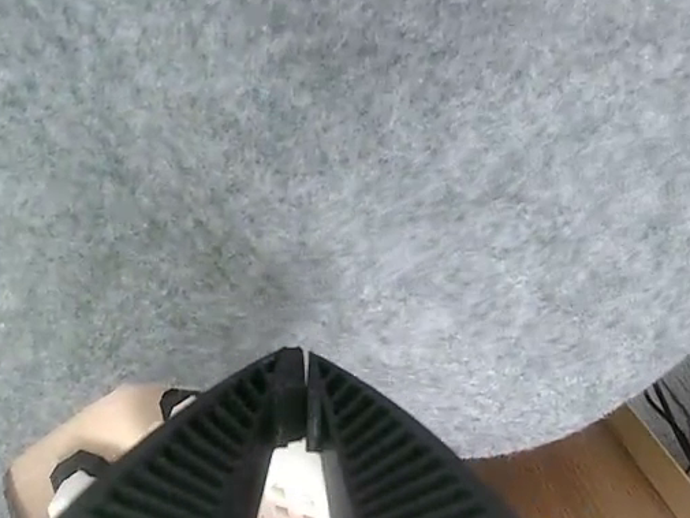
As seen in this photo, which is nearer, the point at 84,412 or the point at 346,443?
the point at 346,443

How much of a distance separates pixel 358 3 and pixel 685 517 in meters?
0.286

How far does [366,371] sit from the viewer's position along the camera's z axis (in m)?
0.213

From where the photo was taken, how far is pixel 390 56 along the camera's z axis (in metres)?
0.182

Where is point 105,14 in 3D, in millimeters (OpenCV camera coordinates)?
(-69, -70, 179)

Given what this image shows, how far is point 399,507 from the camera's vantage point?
0.294 ft

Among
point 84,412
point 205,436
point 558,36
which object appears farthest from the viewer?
point 84,412

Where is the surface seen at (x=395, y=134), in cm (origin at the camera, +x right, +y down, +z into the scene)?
(1.5, -3.8, 18.7)

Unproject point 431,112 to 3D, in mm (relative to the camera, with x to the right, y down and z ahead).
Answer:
(26, -44, 186)

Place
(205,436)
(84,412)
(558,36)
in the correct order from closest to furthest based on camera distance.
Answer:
(205,436)
(558,36)
(84,412)

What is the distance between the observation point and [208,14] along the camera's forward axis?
0.178 m

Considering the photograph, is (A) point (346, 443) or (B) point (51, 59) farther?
(B) point (51, 59)

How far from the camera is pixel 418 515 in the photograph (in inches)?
3.45

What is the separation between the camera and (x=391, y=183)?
7.51 inches

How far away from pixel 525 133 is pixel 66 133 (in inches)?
5.54

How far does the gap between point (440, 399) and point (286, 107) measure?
10.9 centimetres

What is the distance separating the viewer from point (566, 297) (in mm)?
198

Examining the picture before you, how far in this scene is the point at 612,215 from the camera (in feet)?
0.639

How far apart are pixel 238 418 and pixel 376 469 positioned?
28mm

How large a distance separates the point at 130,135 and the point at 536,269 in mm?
134

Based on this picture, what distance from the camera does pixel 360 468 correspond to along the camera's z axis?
3.90 inches

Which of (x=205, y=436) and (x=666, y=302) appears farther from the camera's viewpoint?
(x=666, y=302)
